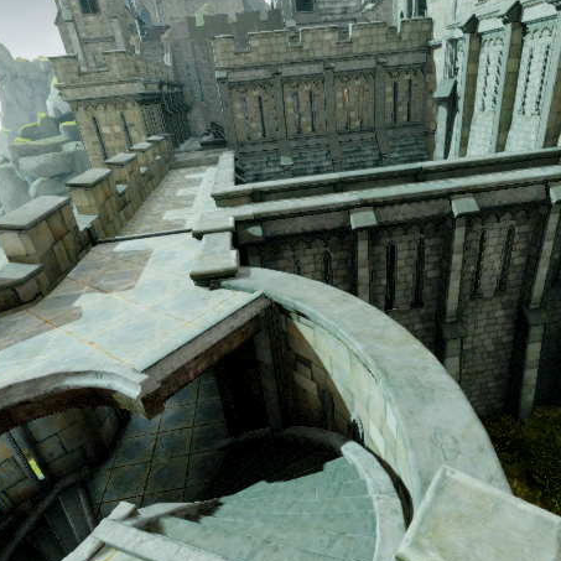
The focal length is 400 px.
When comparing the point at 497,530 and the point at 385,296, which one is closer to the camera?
the point at 497,530

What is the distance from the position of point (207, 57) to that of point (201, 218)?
37553mm

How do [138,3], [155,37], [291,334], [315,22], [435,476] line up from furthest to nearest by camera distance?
[138,3]
[155,37]
[315,22]
[291,334]
[435,476]

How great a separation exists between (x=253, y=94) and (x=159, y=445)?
70.4 feet

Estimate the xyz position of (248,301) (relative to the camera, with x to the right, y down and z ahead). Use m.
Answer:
(-0.55, 0.39, 7.07)

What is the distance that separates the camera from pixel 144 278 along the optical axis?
8.84 meters

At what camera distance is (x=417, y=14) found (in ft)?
85.5

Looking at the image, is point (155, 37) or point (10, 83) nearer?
point (155, 37)

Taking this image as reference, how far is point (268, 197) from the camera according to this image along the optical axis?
49.1 ft

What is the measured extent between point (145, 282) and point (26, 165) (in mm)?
36136

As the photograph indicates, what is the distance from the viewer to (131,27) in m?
42.0

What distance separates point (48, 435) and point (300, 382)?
230 inches

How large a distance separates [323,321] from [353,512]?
2.80m

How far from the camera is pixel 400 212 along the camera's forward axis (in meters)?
12.3

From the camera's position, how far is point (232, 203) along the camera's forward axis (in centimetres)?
1492

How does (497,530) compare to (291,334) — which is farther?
(291,334)

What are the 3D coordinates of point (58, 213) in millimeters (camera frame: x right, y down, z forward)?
(-5117, -1525, 9626)

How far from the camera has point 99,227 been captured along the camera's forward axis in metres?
11.9

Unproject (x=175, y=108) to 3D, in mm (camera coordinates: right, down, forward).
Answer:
(-9233, -15202, 36686)

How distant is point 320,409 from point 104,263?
20.6 feet

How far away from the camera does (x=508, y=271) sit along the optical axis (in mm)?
13798

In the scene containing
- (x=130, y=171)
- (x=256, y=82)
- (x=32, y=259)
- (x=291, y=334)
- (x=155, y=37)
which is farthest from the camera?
(x=155, y=37)

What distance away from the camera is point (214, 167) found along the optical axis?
2311 cm
